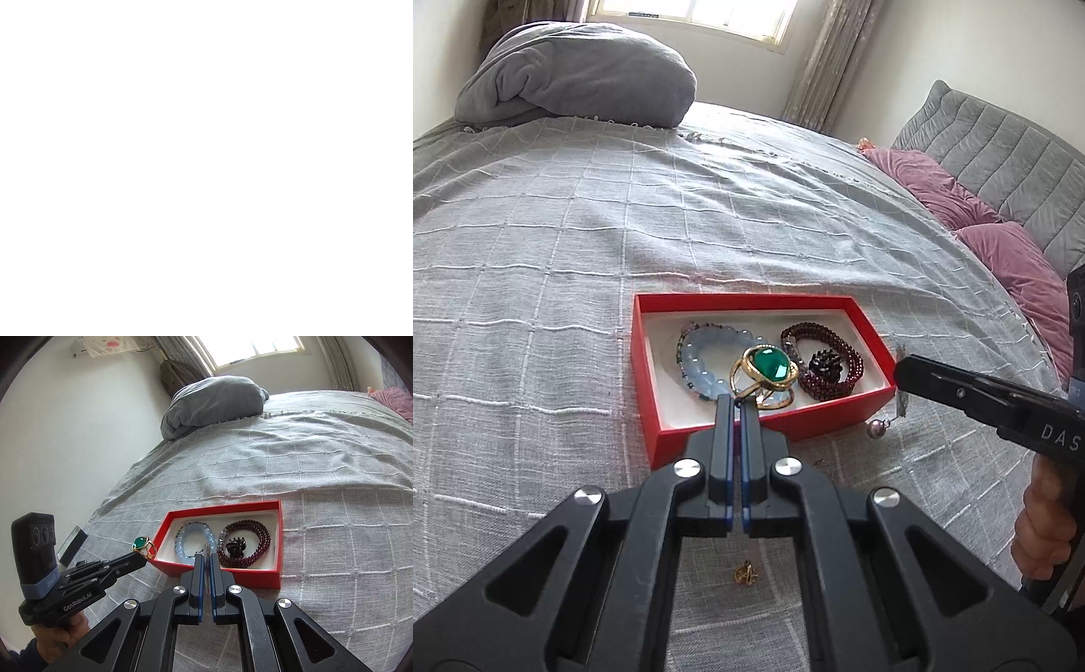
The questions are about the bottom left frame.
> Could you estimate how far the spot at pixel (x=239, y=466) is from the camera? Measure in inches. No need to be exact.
14 inches.
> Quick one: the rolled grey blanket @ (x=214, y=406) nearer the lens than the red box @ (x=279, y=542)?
No.
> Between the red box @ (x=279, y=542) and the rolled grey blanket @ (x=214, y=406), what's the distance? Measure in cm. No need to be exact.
Approximately 72 centimetres.
